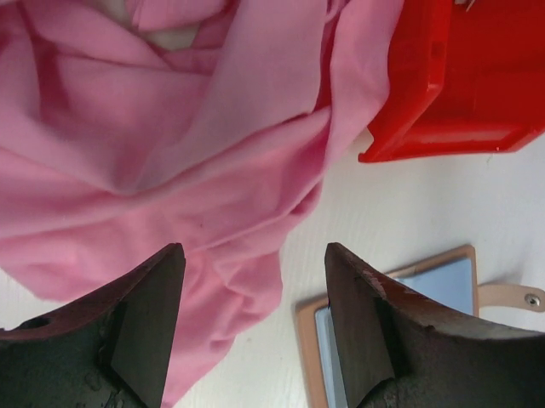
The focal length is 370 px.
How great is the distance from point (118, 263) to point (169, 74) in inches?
3.94

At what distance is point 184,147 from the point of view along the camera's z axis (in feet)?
0.527

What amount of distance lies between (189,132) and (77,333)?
0.351 feet

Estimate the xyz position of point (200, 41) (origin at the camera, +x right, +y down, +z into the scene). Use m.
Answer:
(-0.038, -0.085, 0.190)

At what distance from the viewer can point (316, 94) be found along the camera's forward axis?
0.580 feet

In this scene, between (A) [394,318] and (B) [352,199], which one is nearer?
(A) [394,318]

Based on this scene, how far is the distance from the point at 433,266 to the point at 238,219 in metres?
0.177

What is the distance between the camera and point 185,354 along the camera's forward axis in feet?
0.751

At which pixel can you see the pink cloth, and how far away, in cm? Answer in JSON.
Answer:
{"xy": [62, 170], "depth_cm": 15.6}

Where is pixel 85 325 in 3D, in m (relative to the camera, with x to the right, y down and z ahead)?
(-0.036, 0.024, 0.069)

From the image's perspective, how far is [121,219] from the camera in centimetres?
19.0

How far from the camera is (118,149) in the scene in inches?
6.60

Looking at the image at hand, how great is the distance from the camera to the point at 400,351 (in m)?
0.073

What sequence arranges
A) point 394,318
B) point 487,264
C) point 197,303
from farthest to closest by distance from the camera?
1. point 487,264
2. point 197,303
3. point 394,318

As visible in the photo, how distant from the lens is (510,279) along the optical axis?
1.071 feet

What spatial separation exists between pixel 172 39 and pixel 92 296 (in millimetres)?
145

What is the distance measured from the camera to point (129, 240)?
7.58 inches

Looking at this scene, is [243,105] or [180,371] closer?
[243,105]
